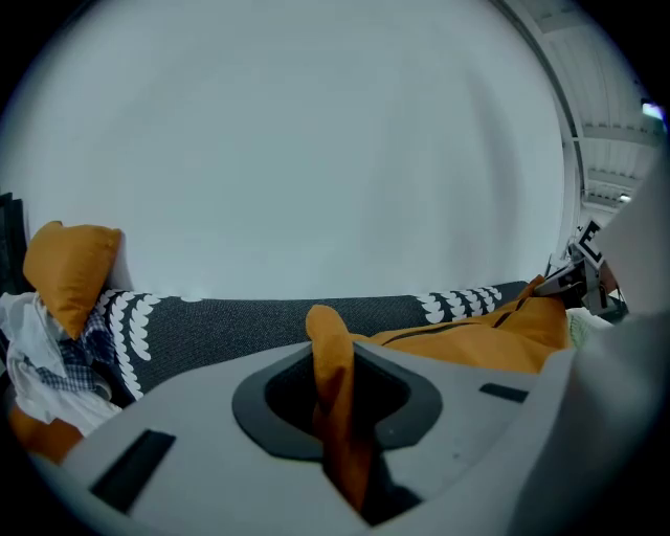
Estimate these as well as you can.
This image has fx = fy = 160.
- Would point x=386, y=132 be more than 9cm from the camera in this shot?
(A) Yes
(B) No
- A
- Would point x=306, y=184 be more than 9.4cm from the camera in this shot?
(A) No
(B) Yes
- B
- Would point x=288, y=289 be more than 15cm from the camera in this shot?
(A) No
(B) Yes
- B
- Would point x=251, y=341 be more than 40cm from the camera in this shot?
(A) No
(B) Yes
- A
- Would point x=327, y=273 be more than 11cm from the camera in this shot?
(A) Yes
(B) No
- A
- Would point x=330, y=264 be more than 50cm from the camera in this shot?
(A) Yes
(B) No
- B
- How far off is point x=386, y=132 from point x=251, y=341?
(A) 19.2cm
(B) 10.6cm
(C) 5.8cm
(D) 34.9cm
- D
- Checking: how far is point x=220, y=144 from my camera right now?
(A) 15.4cm
(B) 27.0cm
(C) 47.2cm
- A
